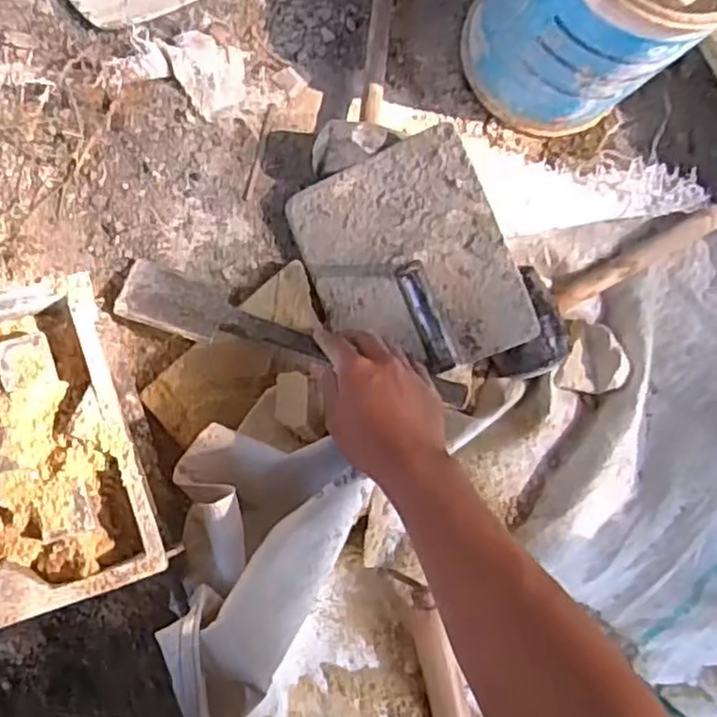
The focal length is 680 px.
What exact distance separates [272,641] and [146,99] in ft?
1.67

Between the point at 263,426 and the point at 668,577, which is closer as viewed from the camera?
the point at 263,426

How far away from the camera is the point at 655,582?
2.422ft

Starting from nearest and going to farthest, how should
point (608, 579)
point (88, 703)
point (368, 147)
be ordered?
point (88, 703) < point (368, 147) < point (608, 579)

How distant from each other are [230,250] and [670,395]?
0.46 meters

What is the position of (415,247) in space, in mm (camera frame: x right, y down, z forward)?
(40, -100, 658)

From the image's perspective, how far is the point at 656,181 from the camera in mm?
764

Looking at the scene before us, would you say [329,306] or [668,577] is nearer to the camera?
[329,306]

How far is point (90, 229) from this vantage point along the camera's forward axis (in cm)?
61.3

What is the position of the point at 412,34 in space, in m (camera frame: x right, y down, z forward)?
(0.041, -0.334, 0.758)

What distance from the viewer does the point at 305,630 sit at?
618 millimetres

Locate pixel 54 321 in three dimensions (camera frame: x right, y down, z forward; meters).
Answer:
(-0.240, -0.029, 0.494)

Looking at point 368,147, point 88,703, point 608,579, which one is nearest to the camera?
point 88,703

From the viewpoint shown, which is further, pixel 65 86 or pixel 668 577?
pixel 668 577

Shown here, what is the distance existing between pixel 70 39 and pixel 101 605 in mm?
540

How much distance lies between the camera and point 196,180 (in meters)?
0.66

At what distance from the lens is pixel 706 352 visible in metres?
0.80

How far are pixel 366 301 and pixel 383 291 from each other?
0.02 metres

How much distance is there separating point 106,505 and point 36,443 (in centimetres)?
7.1

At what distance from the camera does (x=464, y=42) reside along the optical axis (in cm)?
76.3

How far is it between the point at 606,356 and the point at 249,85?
440mm

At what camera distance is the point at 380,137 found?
65.7 centimetres

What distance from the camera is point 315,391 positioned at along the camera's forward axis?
1.949 ft
